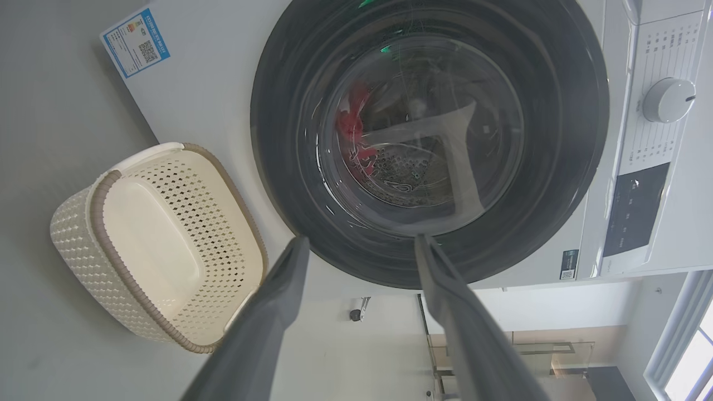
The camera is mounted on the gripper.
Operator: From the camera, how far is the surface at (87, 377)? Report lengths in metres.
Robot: 0.337
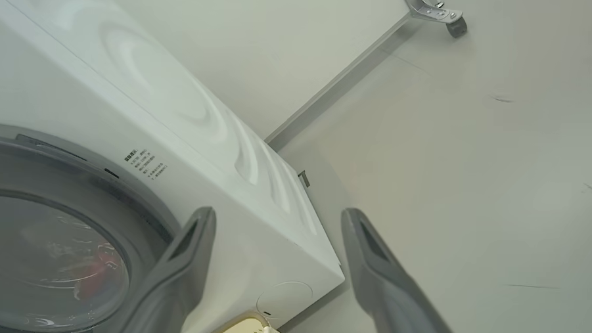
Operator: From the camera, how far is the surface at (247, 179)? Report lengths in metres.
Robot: 0.517
